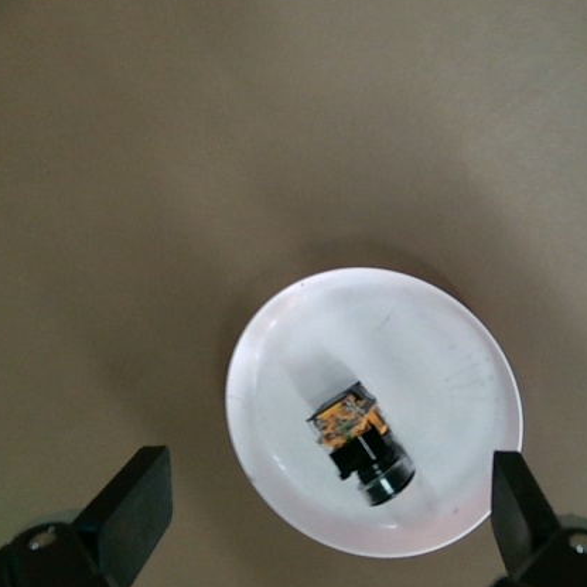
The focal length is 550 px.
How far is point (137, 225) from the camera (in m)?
0.37
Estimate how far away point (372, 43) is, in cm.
32.0
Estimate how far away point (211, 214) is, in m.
0.36
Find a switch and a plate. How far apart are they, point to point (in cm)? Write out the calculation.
Switch: pixel (359, 440), depth: about 32.3 cm
Plate: pixel (442, 347), depth: about 33.4 cm
Offset across the image: about 7.3 cm
Depth offset = 33.4 - 32.3 = 1.1 cm
Straight-line distance = sqrt(offset across the image^2 + depth offset^2) = sqrt(7.3^2 + 1.1^2) = 7.4 cm
